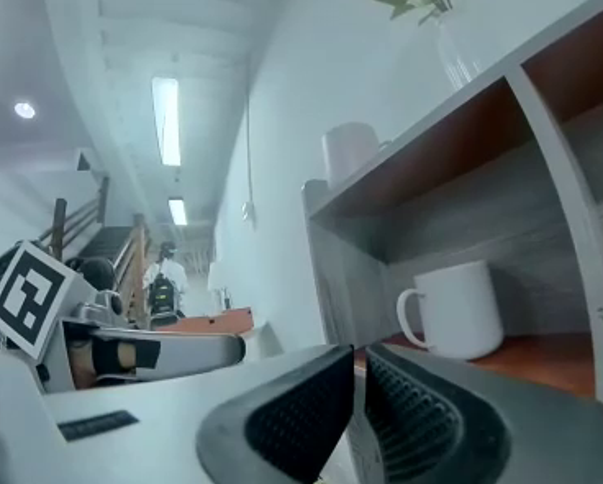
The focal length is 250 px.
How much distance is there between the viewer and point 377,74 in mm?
401

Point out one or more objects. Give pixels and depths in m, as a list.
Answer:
- mug (456, 307): 0.199 m
- top cup (351, 156): 0.305 m

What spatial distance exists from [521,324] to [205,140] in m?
3.30

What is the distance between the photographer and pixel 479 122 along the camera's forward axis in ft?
0.48

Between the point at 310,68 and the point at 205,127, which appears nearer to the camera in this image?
the point at 310,68

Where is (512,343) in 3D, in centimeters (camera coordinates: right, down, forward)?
(21.5, 11.5, 19.3)

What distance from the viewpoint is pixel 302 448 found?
76mm

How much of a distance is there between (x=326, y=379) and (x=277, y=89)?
3.856ft

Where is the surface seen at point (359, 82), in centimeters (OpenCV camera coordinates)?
(11.0, -34.0, 45.8)

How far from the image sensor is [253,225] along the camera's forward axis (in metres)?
1.49

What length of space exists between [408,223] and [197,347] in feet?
1.02

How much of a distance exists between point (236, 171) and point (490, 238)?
202.3cm

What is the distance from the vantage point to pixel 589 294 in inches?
2.74

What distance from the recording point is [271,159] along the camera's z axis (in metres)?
1.09

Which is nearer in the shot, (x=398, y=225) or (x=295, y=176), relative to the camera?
(x=398, y=225)

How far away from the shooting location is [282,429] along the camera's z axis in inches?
2.72

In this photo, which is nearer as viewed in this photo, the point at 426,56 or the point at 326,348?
the point at 326,348

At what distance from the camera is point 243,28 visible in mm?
1572
